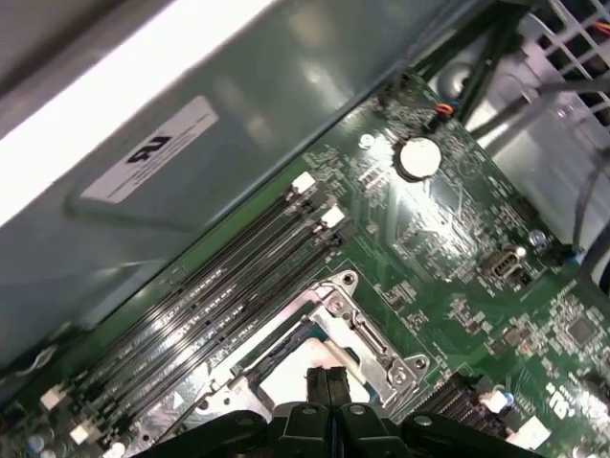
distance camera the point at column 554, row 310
Somewhere near 19.4 cm.

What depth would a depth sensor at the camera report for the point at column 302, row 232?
That's 18.4 cm.

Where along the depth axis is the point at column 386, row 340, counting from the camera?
Somewhere near 18.6 cm.

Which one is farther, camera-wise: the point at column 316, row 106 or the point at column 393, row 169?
The point at column 393, row 169, I'd say.

